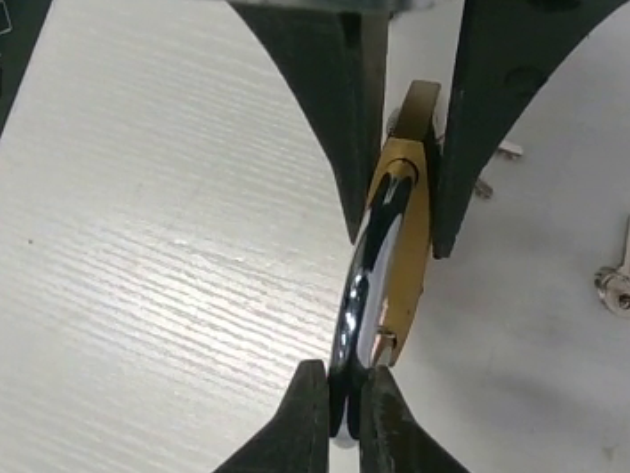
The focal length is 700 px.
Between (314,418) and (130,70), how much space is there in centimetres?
18.5

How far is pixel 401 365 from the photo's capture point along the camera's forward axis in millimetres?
230

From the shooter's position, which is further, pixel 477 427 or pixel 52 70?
pixel 52 70

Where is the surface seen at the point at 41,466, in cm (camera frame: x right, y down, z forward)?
(-9.5, 8.1, 24.1)

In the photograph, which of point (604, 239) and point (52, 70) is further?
point (52, 70)

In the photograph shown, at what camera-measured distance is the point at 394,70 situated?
0.802ft

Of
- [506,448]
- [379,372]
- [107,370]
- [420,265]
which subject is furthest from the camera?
[107,370]

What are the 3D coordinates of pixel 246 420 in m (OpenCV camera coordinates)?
(-0.023, 0.063, 0.234)

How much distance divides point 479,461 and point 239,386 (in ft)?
0.277

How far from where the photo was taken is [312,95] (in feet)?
0.484

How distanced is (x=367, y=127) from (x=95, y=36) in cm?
14.7

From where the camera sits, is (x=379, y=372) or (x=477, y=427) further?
(x=477, y=427)

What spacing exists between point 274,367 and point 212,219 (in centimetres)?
5.5

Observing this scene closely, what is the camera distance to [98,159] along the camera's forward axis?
25.4cm

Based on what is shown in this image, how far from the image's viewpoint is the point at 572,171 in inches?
9.11

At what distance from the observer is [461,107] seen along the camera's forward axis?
14.1 centimetres

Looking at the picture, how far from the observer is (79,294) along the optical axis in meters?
0.248

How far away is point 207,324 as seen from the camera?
24.1cm

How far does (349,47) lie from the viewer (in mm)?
130

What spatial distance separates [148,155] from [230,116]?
3.2 cm

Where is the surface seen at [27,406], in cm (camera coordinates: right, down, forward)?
(-10.1, 6.0, 24.5)

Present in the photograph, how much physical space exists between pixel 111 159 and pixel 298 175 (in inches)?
2.65

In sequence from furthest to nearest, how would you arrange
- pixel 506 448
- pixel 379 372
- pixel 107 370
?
pixel 107 370, pixel 506 448, pixel 379 372
